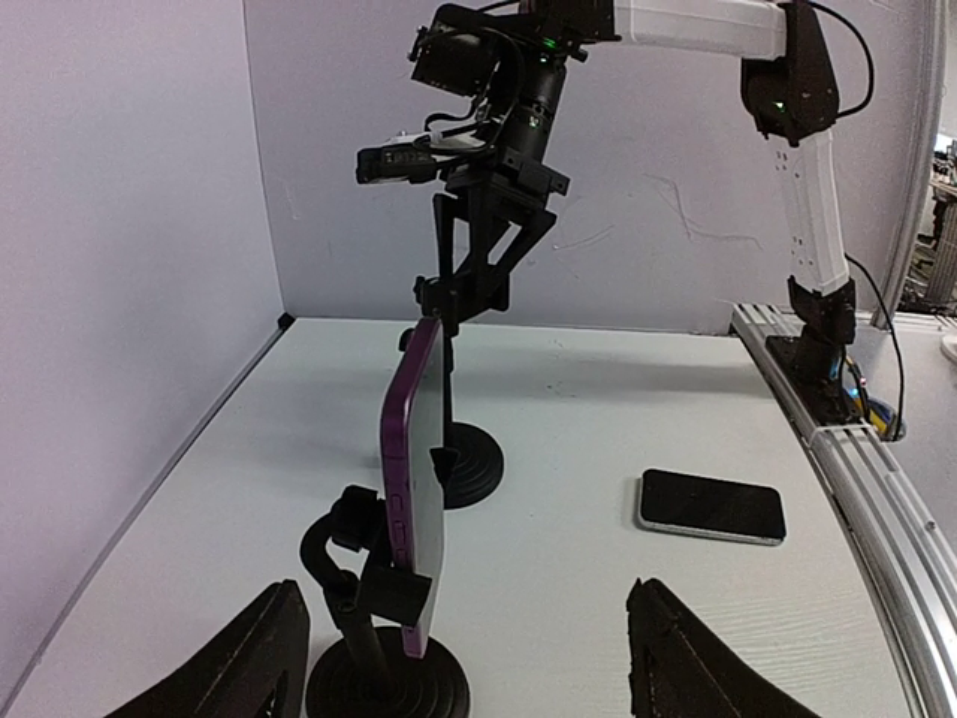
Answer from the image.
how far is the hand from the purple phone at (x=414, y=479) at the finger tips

2.5 inches

